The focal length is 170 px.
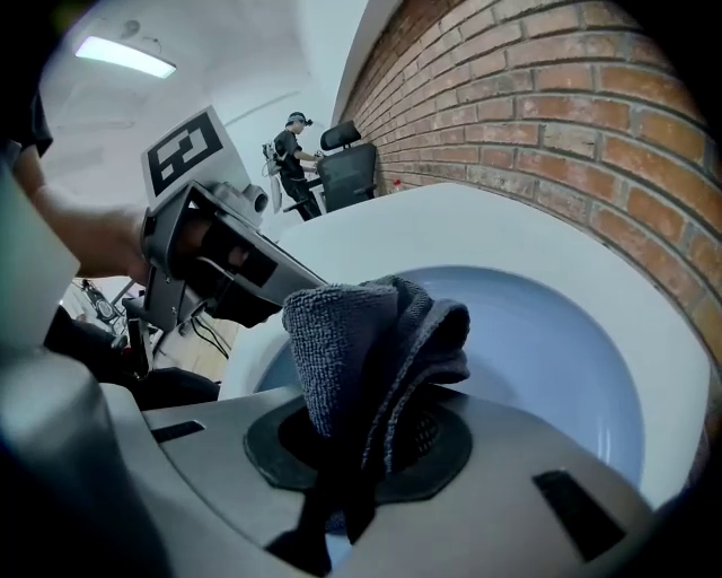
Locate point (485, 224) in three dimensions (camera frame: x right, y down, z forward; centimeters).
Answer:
(22.1, -11.7, 25.6)

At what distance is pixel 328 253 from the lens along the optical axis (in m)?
0.308

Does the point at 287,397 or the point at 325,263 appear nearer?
the point at 287,397

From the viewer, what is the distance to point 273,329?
18.6cm

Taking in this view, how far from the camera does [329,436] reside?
6.3cm

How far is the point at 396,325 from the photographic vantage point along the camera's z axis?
0.255ft

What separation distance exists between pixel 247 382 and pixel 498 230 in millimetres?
400

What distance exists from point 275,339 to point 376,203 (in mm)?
448

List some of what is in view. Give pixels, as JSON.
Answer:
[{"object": "plate", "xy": [542, 351]}, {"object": "cloth", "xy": [372, 351]}]

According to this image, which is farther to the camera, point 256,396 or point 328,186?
point 328,186

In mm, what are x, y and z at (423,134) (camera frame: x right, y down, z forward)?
(239, -601, 507)

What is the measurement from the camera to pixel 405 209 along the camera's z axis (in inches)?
14.93

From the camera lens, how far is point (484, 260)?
196mm

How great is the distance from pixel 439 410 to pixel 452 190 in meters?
0.551

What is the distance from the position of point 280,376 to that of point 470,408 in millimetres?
128

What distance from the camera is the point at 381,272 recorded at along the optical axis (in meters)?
0.229

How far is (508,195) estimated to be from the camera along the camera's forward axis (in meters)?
0.312

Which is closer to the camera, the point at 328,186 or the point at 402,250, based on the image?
the point at 402,250
